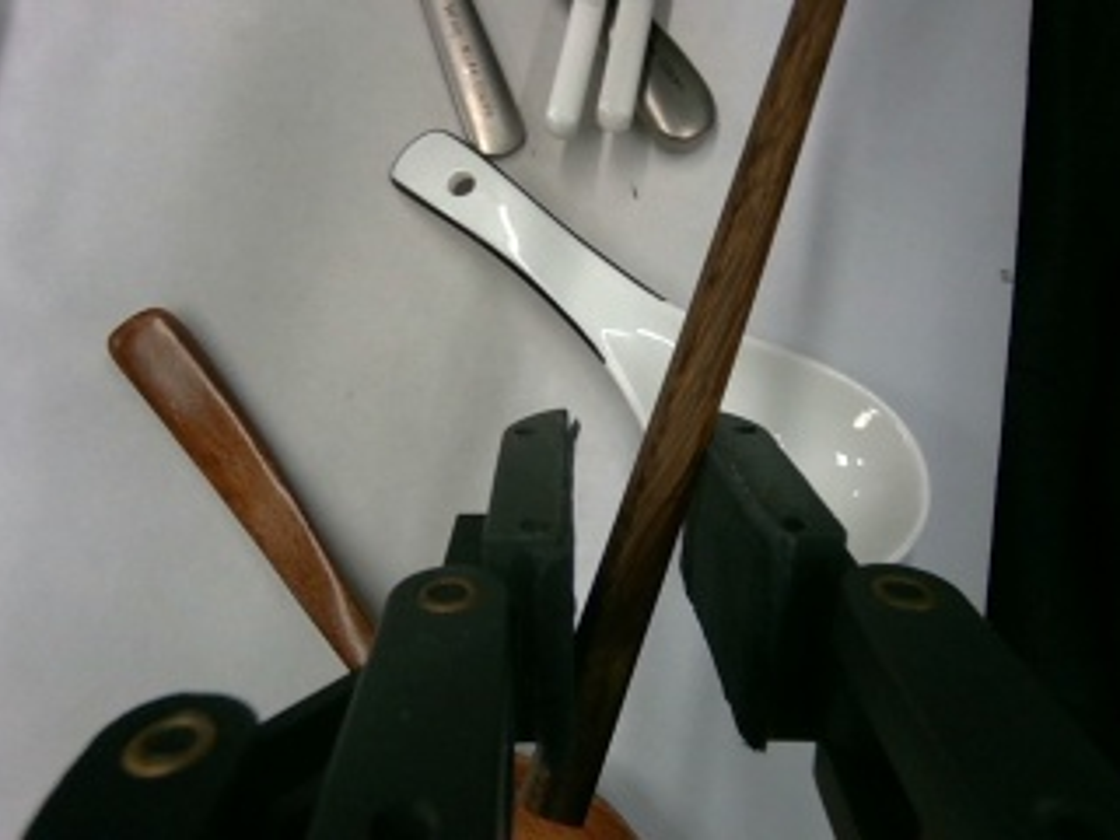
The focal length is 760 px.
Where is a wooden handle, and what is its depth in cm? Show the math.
Position in the image: (152, 344)
Edge pixels: (228, 504), (276, 468)
Apparent size = sqrt((276 - 228)^2 + (504 - 468)^2) = 60 px
Physical size: about 1.2 cm
Depth = focal length * physical size / apparent size = 760 * 1.2 / 60 = 15.2 cm
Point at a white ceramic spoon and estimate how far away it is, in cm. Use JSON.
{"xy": [848, 442], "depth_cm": 14.9}
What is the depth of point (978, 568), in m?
0.162
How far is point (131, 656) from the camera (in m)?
0.159
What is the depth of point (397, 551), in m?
0.163
